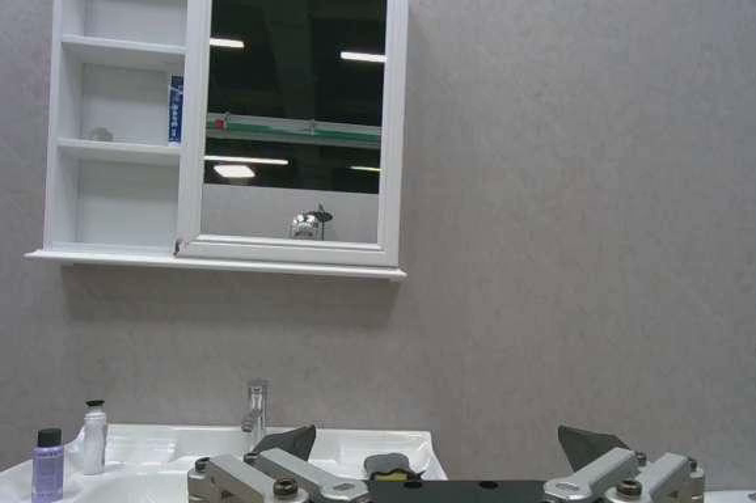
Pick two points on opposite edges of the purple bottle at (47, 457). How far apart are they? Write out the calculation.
Real size ≈ 12.6 cm
Edges: (46, 502), (49, 429)
Size in the image = √((49 − 46)² + (502 − 429)²) = 73 px
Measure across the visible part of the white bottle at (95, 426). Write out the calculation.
Real size ≈ 15.0 cm
Edges: (92, 475), (97, 400)
Size in the image = √((97 − 92)² + (475 − 400)²) = 75 px
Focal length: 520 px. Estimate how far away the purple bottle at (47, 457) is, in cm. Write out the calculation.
Distance = focal length × real size ÷ size in the image = 520 × 12.6 ÷ 73 = 89.8 cm
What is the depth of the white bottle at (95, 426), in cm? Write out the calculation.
Distance = focal length × real size ÷ size in the image = 520 × 15.0 ÷ 75 = 104.0 cm
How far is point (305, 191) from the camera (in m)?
1.160
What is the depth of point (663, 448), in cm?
125.4
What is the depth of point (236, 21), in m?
1.124
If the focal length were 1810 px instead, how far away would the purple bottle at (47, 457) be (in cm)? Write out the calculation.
Distance = focal length × real size ÷ size in the image = 1810 × 12.6 ÷ 73 = 312.4 cm
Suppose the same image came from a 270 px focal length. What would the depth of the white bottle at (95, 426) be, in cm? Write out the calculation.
Distance = focal length × real size ÷ size in the image = 270 × 15.0 ÷ 75 = 54.0 cm
